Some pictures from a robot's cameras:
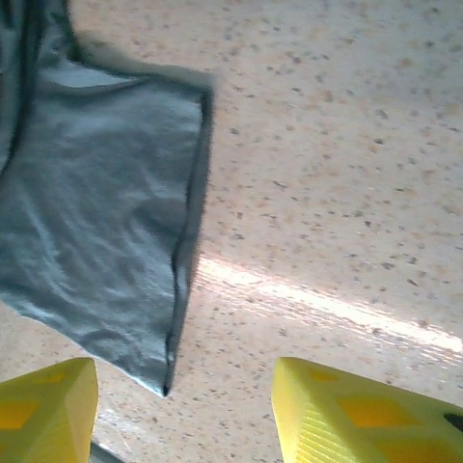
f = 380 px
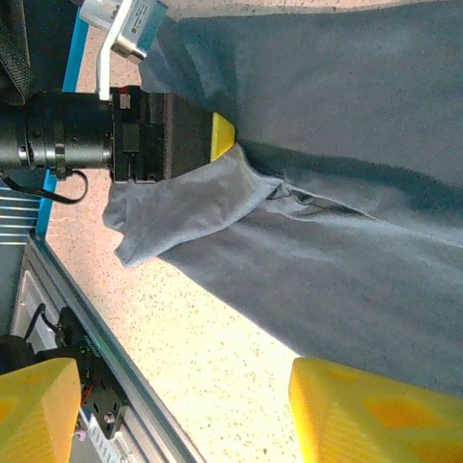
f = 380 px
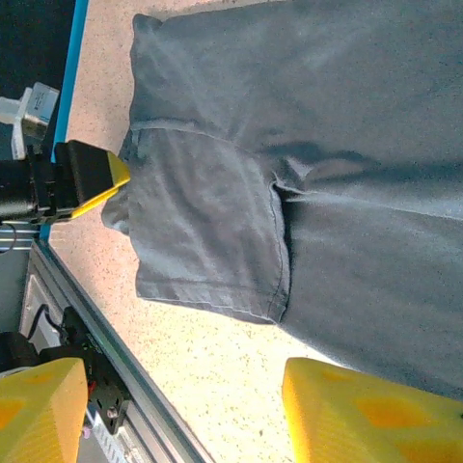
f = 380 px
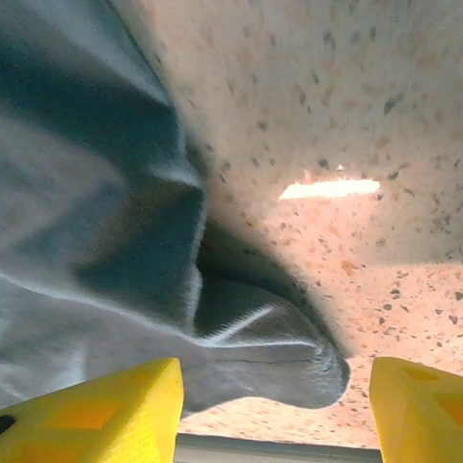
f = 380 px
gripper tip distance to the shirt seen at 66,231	7.3 centimeters
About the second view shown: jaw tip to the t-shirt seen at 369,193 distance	19.6 centimeters
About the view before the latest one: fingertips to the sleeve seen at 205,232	25.9 centimeters
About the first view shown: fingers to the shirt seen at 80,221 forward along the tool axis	16.2 centimeters
